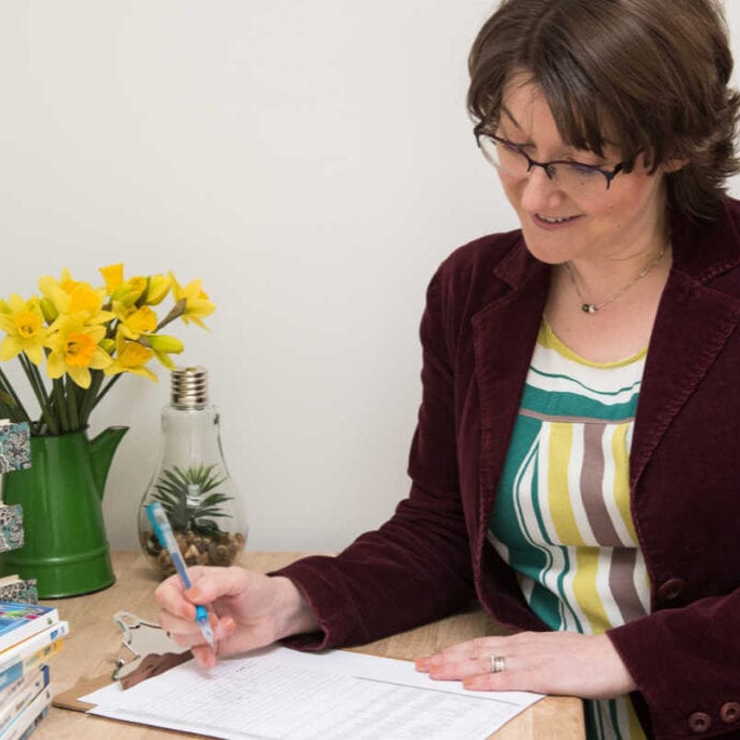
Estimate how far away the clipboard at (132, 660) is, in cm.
132.1
